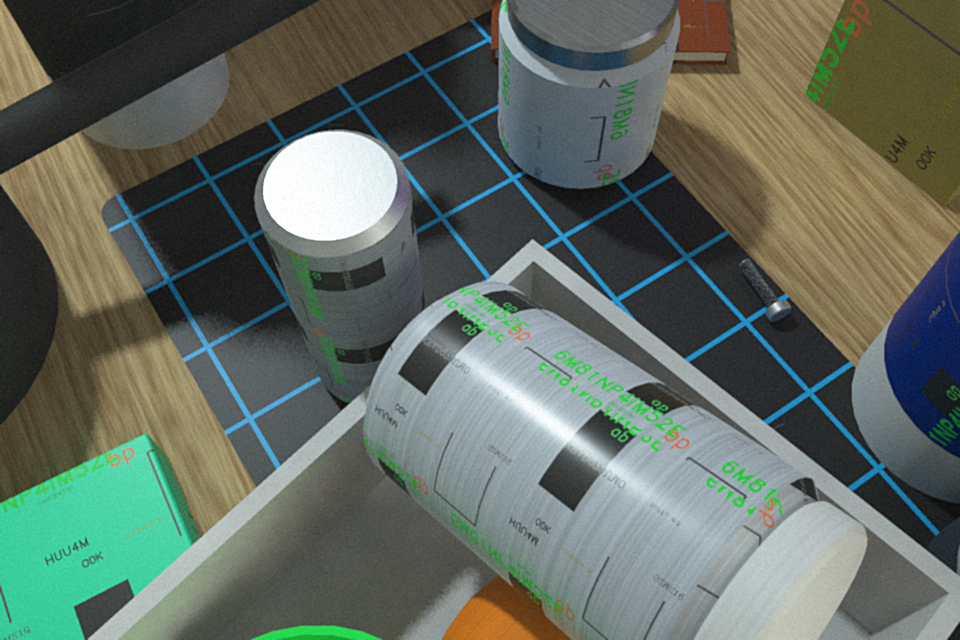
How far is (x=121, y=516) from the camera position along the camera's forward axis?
0.38m

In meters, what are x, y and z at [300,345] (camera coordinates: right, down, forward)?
(-0.084, 0.012, 0.443)

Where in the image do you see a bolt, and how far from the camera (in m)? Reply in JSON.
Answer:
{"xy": [765, 293], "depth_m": 0.444}

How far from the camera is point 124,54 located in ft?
1.27

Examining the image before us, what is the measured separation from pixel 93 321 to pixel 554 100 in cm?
24.1

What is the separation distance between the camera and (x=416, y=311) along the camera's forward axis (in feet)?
1.24

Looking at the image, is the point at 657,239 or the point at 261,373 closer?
the point at 261,373

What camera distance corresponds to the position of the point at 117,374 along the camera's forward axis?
0.44 metres

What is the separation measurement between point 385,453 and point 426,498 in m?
0.02

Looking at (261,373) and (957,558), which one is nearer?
(957,558)

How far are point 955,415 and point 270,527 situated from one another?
0.842 ft

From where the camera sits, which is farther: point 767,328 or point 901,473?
point 767,328

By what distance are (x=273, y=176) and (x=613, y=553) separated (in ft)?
0.55

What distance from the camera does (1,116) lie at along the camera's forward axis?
387 mm

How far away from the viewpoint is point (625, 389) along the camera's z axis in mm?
283

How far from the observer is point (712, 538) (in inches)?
9.64

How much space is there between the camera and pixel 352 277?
325 mm

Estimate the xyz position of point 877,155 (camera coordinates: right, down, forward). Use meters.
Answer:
(0.207, -0.086, 0.494)
